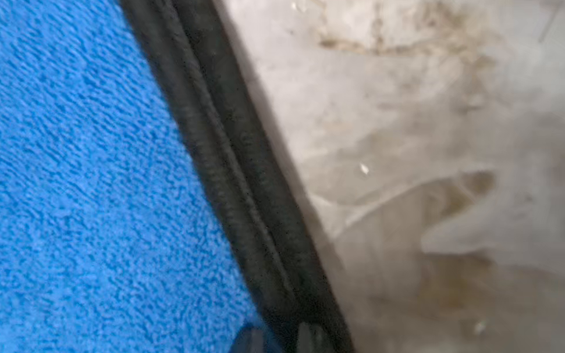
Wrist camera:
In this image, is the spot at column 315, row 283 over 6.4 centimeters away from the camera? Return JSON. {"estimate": true}
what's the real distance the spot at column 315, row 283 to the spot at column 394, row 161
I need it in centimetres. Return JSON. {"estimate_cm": 3}
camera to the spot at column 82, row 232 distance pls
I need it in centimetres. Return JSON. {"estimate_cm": 10}
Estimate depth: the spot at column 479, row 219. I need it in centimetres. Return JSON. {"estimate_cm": 8}
